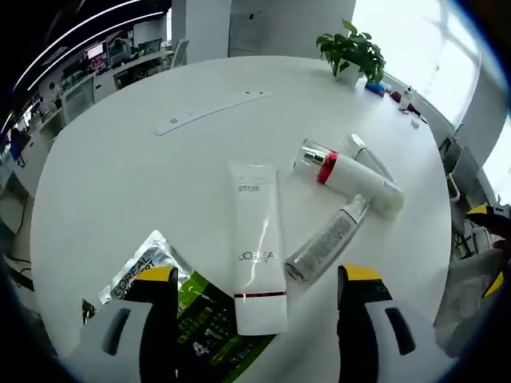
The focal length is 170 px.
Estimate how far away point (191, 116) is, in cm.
29.2
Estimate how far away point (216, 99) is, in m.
0.344
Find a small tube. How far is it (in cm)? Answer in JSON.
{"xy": [259, 281], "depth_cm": 11.7}
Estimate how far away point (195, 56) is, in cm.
184.0
